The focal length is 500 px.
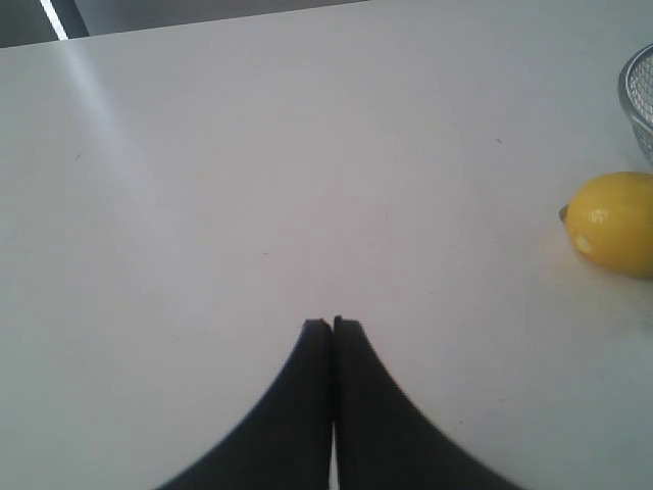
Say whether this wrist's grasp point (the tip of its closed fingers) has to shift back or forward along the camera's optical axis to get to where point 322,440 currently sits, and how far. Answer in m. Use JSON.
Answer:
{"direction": "back", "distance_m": 0.046}

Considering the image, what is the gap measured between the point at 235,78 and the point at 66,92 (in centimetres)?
19.0

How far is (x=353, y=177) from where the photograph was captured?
38.1cm

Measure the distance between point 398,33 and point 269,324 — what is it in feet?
1.369

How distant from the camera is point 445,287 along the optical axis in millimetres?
291

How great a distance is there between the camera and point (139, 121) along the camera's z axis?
48.7cm

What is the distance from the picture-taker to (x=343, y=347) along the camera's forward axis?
10.1 centimetres

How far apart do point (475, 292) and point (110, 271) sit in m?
0.232

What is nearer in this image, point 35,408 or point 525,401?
point 525,401

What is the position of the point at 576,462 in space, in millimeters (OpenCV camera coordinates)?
(106, 101, 213)

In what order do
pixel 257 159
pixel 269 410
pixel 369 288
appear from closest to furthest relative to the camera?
pixel 269 410 → pixel 369 288 → pixel 257 159

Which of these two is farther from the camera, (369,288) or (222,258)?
(222,258)

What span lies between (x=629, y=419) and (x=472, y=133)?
9.53 inches

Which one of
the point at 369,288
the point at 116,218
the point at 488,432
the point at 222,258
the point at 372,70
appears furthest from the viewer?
the point at 372,70

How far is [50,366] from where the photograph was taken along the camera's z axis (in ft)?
0.920

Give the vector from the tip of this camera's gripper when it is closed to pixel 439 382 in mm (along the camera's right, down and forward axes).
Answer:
(54, 46, 128)

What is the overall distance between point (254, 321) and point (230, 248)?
6.7 cm

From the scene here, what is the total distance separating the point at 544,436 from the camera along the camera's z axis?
22.3 centimetres

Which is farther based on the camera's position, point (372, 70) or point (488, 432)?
point (372, 70)

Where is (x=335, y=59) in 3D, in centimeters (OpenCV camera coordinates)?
(1.1, -17.5, 54.3)

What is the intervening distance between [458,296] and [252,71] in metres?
0.365

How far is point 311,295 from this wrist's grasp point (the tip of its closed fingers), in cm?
17.9

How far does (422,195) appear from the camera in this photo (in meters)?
0.355

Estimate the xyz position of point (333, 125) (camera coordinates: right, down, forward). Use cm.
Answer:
(0.7, -8.6, 44.2)

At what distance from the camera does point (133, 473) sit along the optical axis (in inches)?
9.09

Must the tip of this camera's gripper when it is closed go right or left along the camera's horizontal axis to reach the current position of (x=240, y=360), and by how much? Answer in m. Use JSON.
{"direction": "left", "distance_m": 0.047}

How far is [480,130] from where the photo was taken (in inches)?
16.09
